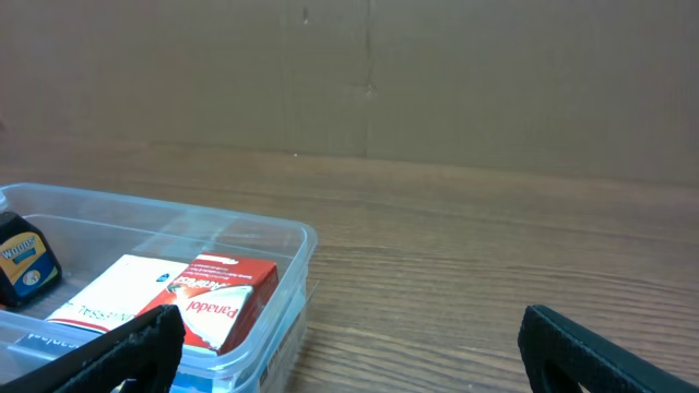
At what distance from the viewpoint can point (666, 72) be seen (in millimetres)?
487

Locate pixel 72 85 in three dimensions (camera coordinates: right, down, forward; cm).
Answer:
(-54.2, -21.7, 69.4)

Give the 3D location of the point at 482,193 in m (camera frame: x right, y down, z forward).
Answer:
(0.202, -0.002, 0.527)

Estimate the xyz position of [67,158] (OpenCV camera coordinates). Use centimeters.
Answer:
(-51.4, -6.7, 64.6)

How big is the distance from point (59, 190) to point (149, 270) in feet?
0.390

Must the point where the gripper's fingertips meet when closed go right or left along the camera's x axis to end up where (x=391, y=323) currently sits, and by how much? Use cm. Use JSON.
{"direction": "right", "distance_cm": 4.1}

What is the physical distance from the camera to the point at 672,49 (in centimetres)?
47.3

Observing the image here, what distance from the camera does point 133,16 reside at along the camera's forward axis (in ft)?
1.971

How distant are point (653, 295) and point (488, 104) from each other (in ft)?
1.086

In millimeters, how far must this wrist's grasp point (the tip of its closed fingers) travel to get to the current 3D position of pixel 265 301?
198

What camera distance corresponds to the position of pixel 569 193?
0.525 meters

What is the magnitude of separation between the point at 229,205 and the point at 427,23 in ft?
1.279

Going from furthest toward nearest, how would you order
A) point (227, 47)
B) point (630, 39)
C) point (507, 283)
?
point (227, 47) > point (630, 39) > point (507, 283)

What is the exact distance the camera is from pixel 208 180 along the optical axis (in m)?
0.567

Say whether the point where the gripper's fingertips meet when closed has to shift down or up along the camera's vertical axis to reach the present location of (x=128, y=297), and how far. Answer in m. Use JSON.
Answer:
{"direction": "down", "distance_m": 0.048}

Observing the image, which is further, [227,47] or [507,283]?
[227,47]

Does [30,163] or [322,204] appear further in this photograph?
[30,163]

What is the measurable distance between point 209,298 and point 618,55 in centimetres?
59.7

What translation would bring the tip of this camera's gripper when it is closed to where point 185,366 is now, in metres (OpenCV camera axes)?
(-0.086, 0.057, 0.093)

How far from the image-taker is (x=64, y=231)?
13.78 inches

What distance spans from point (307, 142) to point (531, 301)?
0.449 m

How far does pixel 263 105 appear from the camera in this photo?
25.00 inches

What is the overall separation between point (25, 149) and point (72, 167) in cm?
17.8

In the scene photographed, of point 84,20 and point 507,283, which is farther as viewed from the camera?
point 84,20

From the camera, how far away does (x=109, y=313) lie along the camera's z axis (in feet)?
0.884

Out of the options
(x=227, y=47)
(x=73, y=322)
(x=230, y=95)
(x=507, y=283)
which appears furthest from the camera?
(x=230, y=95)

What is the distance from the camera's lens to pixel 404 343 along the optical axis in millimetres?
299
